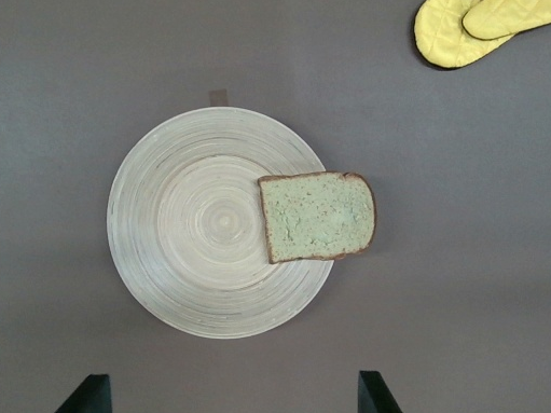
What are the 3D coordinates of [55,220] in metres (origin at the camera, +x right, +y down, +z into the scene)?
(-0.306, 0.019, 0.568)

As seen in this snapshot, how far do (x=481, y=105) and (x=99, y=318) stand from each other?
23.77 inches

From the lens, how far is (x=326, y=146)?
57.1 cm

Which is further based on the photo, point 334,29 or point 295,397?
point 295,397

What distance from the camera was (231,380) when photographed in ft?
1.963

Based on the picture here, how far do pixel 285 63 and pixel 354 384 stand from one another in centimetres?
46.2

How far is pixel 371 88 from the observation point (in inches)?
22.15

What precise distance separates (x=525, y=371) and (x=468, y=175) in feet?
0.991

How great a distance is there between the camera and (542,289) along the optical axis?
59.4 cm

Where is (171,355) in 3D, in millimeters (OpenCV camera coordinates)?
(-150, 216, 593)

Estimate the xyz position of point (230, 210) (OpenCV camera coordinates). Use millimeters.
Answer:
(-61, 6, 564)

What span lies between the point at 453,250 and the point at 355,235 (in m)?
0.166

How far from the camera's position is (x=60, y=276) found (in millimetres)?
576

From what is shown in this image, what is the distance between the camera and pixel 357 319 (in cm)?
59.4

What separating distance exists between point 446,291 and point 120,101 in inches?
20.50

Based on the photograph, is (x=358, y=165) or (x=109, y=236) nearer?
(x=109, y=236)

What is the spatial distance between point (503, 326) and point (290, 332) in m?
0.304

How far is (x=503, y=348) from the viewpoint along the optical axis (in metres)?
0.601

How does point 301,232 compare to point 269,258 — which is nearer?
point 301,232

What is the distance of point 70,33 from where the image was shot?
21.40 inches

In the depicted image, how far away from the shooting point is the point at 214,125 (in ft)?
1.766
